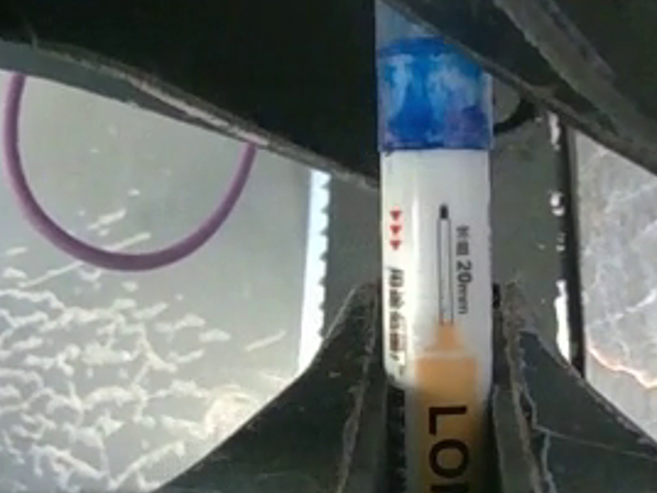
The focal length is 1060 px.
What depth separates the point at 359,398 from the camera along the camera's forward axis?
0.330 ft

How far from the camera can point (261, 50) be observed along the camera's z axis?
0.448 ft

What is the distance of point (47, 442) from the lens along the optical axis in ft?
1.825

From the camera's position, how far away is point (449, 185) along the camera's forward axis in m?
0.106

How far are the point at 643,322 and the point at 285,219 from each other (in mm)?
186

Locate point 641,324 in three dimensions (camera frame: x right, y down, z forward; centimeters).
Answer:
(10.4, 2.6, 34.3)

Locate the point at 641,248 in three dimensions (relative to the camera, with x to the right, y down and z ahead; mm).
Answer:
(106, 1, 351)

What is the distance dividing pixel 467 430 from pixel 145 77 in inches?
2.21

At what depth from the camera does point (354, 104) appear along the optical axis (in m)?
0.146

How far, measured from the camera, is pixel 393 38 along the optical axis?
0.365ft

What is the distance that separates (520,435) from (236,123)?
0.062m

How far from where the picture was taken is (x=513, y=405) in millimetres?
98

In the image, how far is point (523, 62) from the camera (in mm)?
100

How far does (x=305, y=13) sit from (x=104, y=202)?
1.509ft

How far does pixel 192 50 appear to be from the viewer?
0.130 m

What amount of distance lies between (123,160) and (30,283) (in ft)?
0.298

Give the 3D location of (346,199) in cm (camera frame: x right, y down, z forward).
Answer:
(0.9, -2.0, 45.3)

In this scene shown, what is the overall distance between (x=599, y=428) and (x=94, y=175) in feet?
1.747
